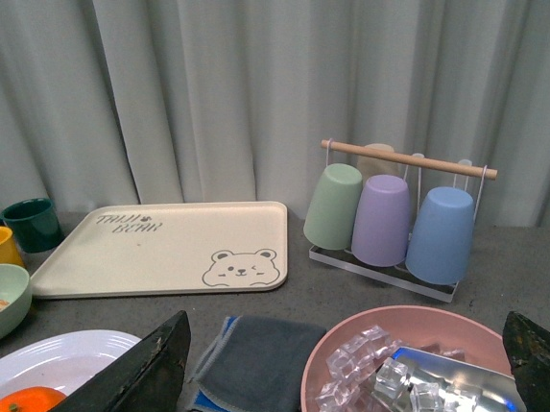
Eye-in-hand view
Determine whether a 100 mm forward translation of the gripper moves the fingertips beyond the point level with the plate at x=66, y=350.
No.
In the photo, does the orange at x=25, y=407 sit to the right or to the left of the fingertips?
Left.
is the plate at x=66, y=350 right of the gripper?
No.
Does 270 mm of forward motion undershoot the orange at x=25, y=407, in terms of where the gripper's fingertips end up?
No.
